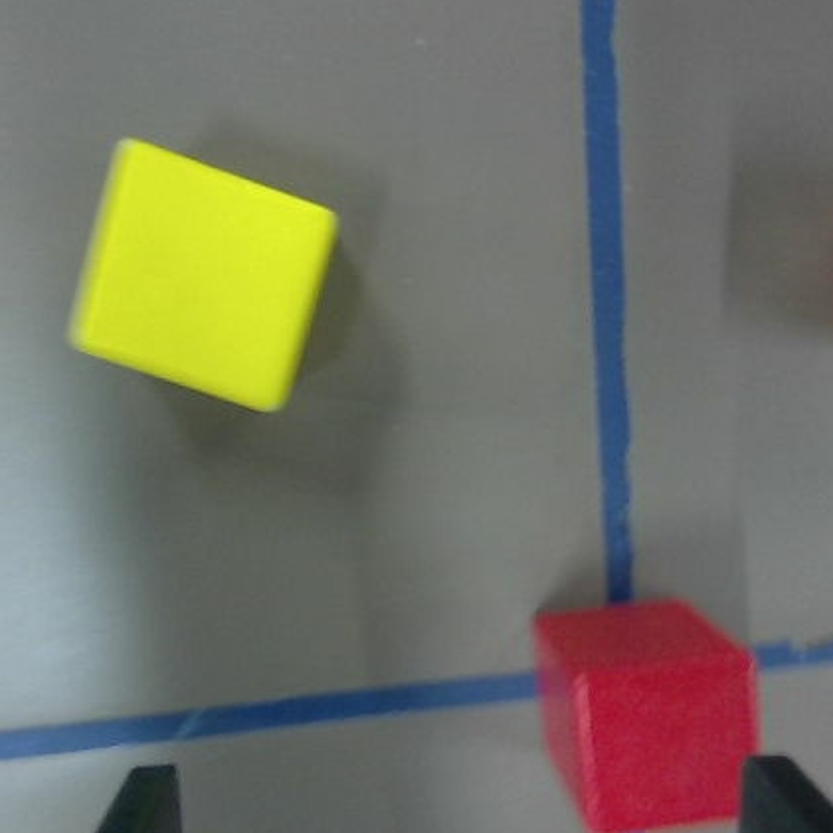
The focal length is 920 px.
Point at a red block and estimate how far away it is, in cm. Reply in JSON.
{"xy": [646, 687], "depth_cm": 21.6}
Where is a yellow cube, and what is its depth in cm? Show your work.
Location: (206, 262)
Endpoints: (92, 239), (312, 313)
Size in pixels = √((312 − 92)² + (313 − 239)²) = 232 px
Real size ≈ 4.7 cm
Depth = focal length × real size / size in pixels = 920 × 4.7 / 232 = 18.6 cm
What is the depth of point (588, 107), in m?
0.235
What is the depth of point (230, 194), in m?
0.188
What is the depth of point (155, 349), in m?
0.195
